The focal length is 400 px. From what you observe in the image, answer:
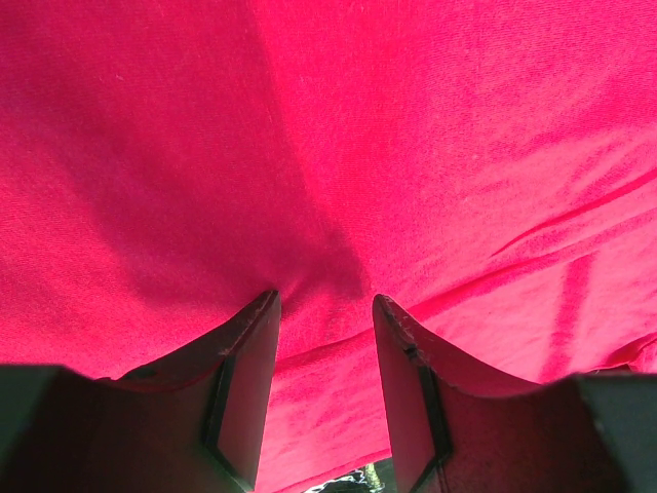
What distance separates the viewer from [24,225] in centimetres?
10.6

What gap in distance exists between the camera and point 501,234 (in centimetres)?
17.6

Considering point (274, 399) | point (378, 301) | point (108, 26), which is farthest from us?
point (274, 399)

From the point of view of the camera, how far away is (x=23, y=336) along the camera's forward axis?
0.126 meters

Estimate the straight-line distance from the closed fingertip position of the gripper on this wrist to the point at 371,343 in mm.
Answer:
53

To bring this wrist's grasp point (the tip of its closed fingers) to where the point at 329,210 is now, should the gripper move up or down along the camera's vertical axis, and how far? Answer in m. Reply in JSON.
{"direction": "up", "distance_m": 0.033}

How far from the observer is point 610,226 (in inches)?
7.84

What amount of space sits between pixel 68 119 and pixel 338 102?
69mm

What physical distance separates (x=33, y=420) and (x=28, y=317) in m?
0.112

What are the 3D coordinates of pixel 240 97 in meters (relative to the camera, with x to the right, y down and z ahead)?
(-0.024, -0.040, 0.105)

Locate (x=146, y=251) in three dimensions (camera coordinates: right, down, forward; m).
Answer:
(-0.057, 0.000, 0.123)

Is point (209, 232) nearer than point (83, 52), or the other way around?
point (83, 52)

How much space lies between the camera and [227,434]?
8.3 cm

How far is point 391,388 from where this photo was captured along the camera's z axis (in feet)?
0.376

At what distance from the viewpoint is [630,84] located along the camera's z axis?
5.85 inches

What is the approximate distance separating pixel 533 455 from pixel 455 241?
0.435ft

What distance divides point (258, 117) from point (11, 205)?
0.068 meters

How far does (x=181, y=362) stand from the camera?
81mm

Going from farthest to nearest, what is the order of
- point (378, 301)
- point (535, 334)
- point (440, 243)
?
point (535, 334) > point (440, 243) > point (378, 301)

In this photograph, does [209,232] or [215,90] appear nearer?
[215,90]

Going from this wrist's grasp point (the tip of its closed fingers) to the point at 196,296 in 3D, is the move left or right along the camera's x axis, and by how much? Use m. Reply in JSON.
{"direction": "left", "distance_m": 0.045}

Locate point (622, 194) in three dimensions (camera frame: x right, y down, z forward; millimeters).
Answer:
(138, -26, 187)

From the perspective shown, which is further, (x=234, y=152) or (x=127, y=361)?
(x=127, y=361)

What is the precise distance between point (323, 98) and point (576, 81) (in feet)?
0.308

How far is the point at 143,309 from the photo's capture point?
13.6cm

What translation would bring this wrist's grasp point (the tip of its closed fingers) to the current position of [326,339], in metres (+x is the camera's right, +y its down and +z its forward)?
(0.001, 0.020, 0.029)
